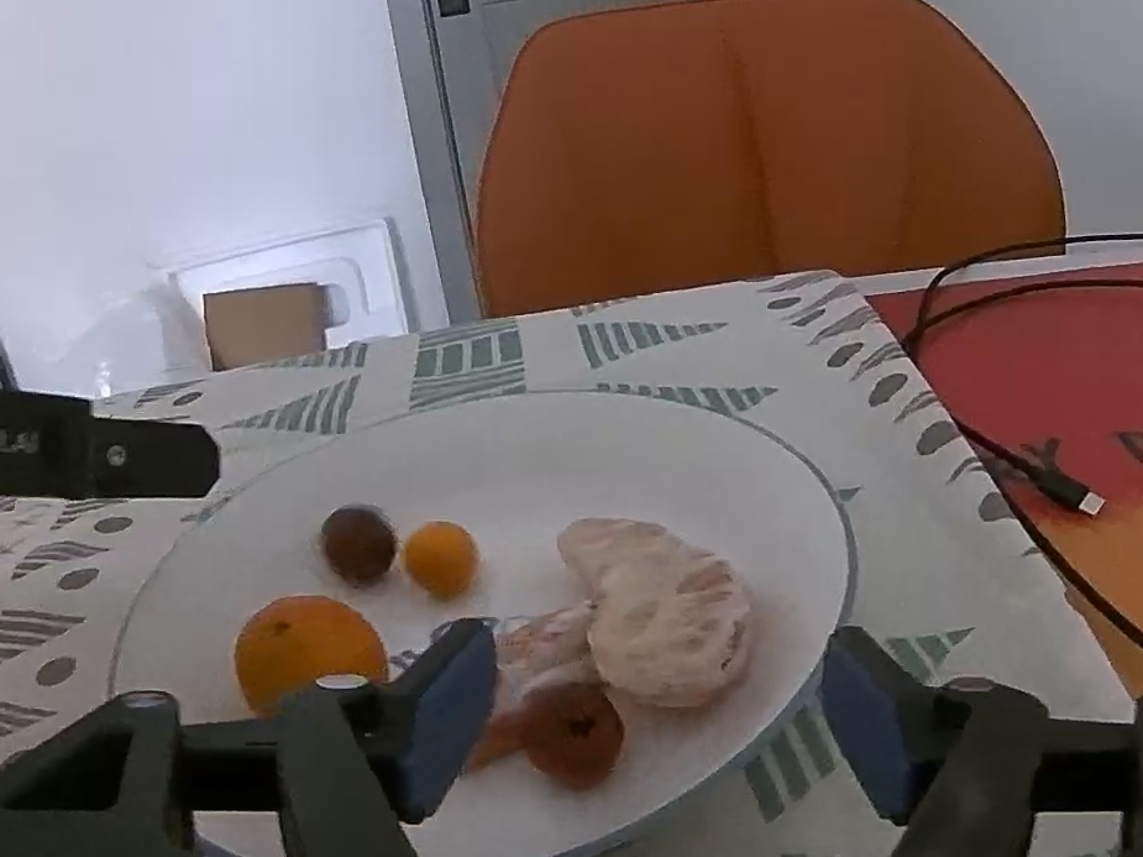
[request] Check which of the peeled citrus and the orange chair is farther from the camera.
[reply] The orange chair.
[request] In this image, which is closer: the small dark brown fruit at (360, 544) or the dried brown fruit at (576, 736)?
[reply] The dried brown fruit.
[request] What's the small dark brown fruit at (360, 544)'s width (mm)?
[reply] About 26 mm.
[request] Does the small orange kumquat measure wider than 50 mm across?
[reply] No.
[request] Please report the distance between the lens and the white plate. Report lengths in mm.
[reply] About 279 mm.
